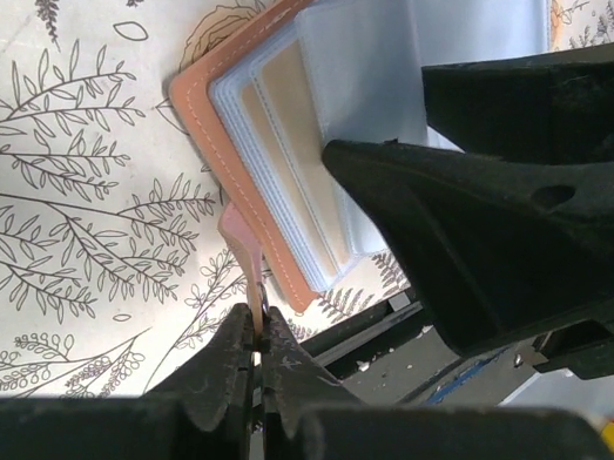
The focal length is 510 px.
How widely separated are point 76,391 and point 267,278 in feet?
0.248

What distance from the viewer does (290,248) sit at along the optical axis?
0.179 m

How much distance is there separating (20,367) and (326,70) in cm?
12.8

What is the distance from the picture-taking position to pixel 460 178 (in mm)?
131

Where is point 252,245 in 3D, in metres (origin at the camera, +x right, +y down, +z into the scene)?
(-0.018, 0.005, 0.169)

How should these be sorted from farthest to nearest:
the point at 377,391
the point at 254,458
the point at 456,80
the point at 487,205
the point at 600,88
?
1. the point at 377,391
2. the point at 456,80
3. the point at 600,88
4. the point at 487,205
5. the point at 254,458

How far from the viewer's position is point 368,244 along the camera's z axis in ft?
0.657

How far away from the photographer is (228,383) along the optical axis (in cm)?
8.5

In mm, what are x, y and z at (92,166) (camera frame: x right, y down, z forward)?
(-58, -17, 133)

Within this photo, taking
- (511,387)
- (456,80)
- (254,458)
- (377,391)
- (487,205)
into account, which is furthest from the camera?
(511,387)

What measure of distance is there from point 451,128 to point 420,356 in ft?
0.494

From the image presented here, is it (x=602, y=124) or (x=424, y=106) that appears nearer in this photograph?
(x=602, y=124)

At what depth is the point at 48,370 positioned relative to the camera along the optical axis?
142mm

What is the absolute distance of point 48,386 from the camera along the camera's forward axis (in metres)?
0.144

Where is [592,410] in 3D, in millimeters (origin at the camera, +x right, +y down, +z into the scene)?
(343, 218, 627)

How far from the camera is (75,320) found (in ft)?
0.470

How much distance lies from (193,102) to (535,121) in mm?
110

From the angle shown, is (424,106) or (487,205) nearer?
(487,205)

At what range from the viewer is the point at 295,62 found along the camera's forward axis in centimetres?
15.5

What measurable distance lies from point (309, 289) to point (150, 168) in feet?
0.257

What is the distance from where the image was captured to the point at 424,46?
19.1cm

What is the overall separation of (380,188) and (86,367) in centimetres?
10.7

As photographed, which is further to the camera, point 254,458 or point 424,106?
point 424,106
